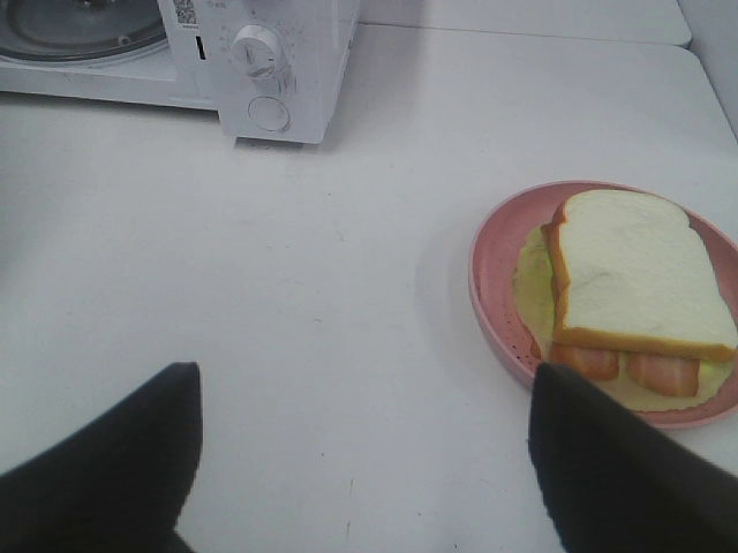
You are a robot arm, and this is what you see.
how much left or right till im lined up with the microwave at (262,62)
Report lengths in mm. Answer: 75 mm left
